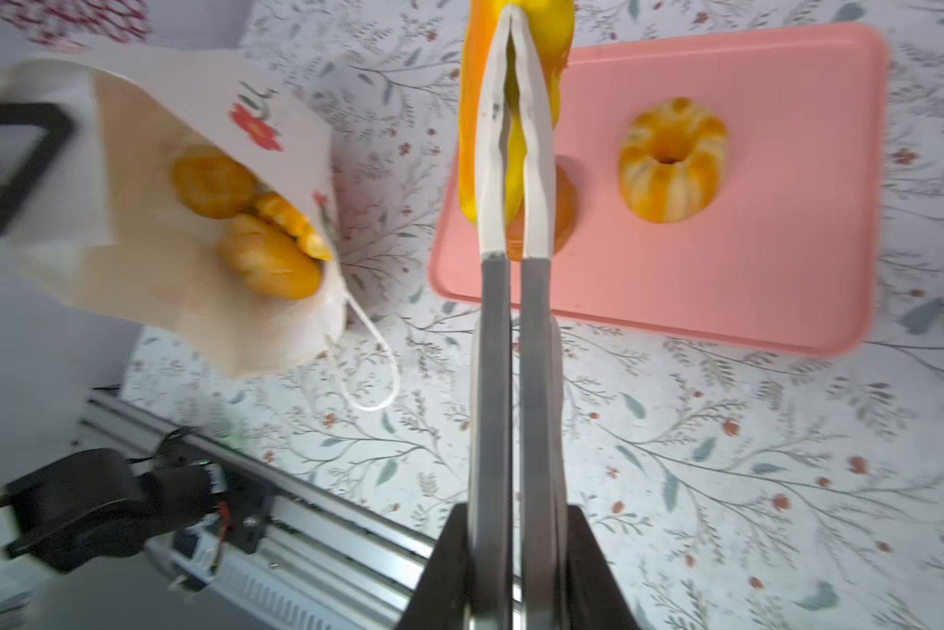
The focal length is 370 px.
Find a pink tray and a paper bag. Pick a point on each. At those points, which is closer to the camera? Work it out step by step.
Pink tray: pixel (756, 275), depth ≈ 30.1 cm
Paper bag: pixel (110, 243), depth ≈ 25.9 cm
Depths: 25.9 < 30.1
Closer to the camera: paper bag
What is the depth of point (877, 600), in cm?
24.4
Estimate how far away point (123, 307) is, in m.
0.266
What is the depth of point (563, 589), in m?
0.070
